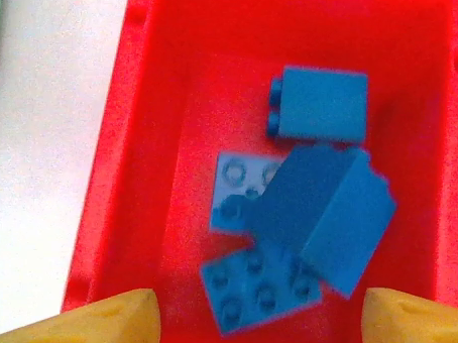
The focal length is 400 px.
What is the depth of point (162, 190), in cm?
18.1
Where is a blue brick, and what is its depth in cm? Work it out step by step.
Location: (256, 286)
Edges: (249, 249), (272, 320)
Size in the image = sqrt((272 - 249)**2 + (320 - 249)**2) = 75 px
Actual size ~ 3.2 cm
Distance = focal length * actual size / size in the image = 400 * 3.2 / 75 = 17.1 cm
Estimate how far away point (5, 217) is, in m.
0.196
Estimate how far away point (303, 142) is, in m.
0.185
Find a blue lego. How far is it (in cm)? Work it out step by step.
Location: (321, 104)
Edges: (270, 101), (366, 108)
Size in the image = sqrt((366 - 270)**2 + (108 - 101)**2) = 96 px
Actual size ~ 4.4 cm
Distance = focal length * actual size / size in the image = 400 * 4.4 / 96 = 18.3 cm
